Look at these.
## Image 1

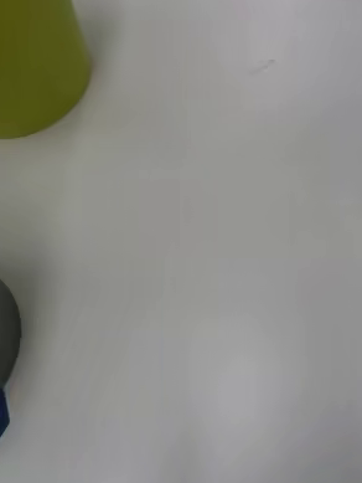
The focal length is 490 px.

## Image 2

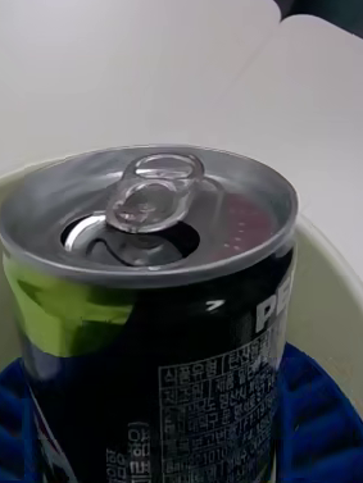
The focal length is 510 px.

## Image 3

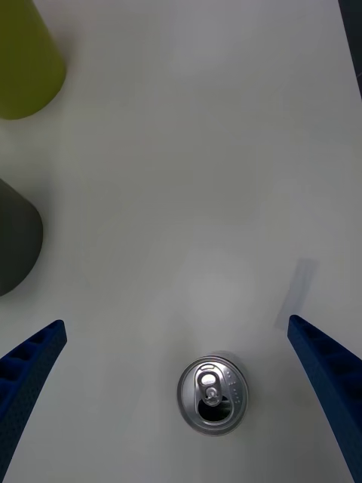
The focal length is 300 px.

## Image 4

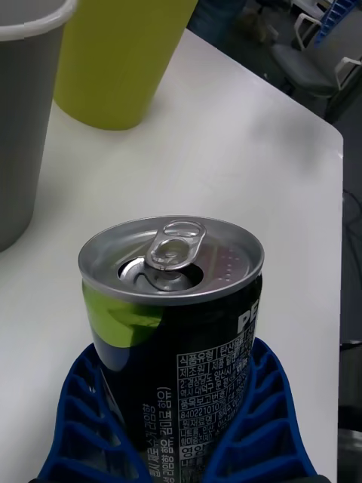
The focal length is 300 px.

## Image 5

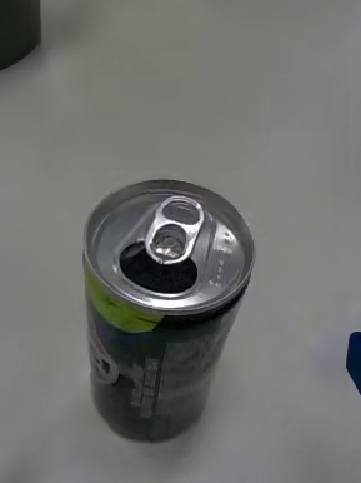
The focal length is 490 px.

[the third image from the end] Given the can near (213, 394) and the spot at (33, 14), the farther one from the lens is the spot at (33, 14).
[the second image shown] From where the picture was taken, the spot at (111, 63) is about 50.7 centimetres away.
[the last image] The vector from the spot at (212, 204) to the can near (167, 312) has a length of 4.3 centimetres.
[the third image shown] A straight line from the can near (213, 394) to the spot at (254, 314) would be 12.3 centimetres long.
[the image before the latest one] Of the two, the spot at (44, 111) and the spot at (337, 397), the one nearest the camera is the spot at (44, 111).
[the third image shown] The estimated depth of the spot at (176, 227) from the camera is 36.5 centimetres.
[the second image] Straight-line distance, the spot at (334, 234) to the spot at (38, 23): 37.3 centimetres.
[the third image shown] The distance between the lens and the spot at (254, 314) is 31.6 centimetres.
